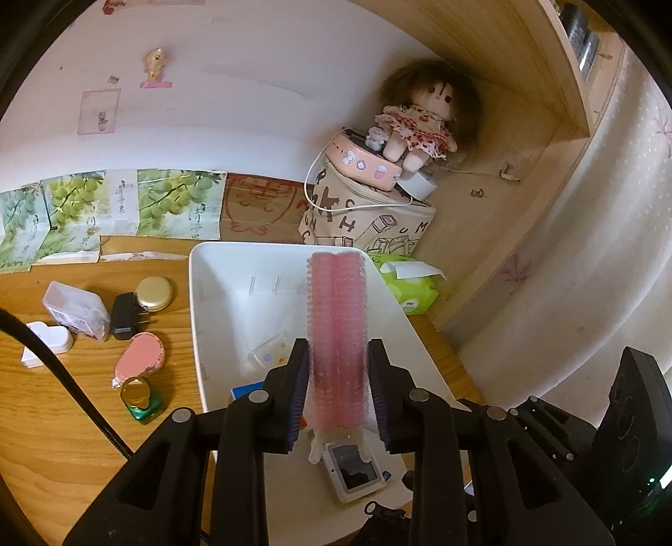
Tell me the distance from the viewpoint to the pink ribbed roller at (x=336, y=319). 11 centimeters.
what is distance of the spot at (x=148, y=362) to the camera 21 centimeters.
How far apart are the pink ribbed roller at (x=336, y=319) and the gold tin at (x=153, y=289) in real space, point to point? 28 centimeters.
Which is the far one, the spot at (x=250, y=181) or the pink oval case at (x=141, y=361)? The spot at (x=250, y=181).
